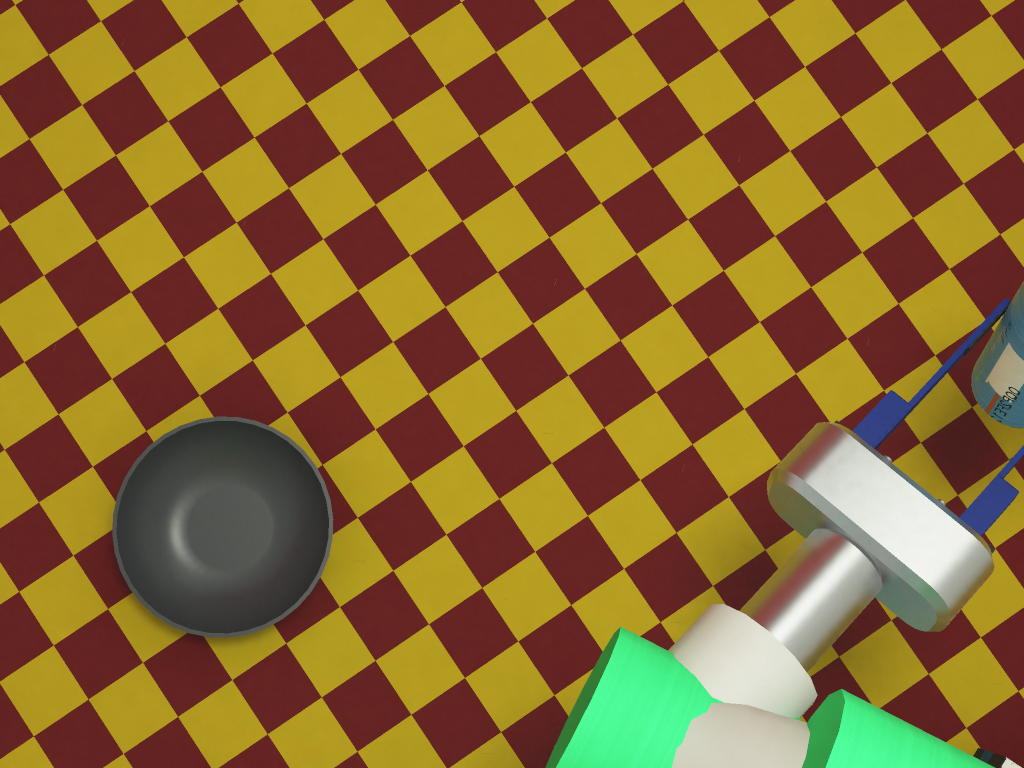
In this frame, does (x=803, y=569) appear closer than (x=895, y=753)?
No

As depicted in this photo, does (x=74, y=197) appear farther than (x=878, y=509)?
Yes

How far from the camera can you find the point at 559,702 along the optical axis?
1.289m

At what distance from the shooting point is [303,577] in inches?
50.24

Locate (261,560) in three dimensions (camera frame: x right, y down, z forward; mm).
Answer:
(-181, 128, 1295)

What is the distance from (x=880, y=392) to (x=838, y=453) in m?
0.431

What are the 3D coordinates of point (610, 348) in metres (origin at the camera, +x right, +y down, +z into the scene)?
(0.072, -0.026, 1.318)

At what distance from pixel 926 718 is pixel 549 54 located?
1.838 feet

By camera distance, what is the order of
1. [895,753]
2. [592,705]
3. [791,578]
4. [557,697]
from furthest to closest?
[557,697], [791,578], [592,705], [895,753]

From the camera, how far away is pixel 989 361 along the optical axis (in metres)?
0.978

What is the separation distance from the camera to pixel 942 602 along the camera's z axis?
0.873 m

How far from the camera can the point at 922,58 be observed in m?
1.345

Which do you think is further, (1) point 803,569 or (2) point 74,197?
(2) point 74,197

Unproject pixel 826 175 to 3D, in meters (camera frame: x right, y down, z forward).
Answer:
(0.234, -0.155, 1.334)

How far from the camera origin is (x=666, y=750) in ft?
2.687

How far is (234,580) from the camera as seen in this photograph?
4.242 feet

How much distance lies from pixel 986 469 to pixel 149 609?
0.611 metres

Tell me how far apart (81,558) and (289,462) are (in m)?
0.168

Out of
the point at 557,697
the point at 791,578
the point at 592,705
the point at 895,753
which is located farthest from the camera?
the point at 557,697

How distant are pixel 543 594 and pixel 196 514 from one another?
25.8 cm

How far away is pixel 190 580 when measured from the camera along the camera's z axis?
129.0 centimetres

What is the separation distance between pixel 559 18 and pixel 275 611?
0.487 metres

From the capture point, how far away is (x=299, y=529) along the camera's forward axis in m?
1.293
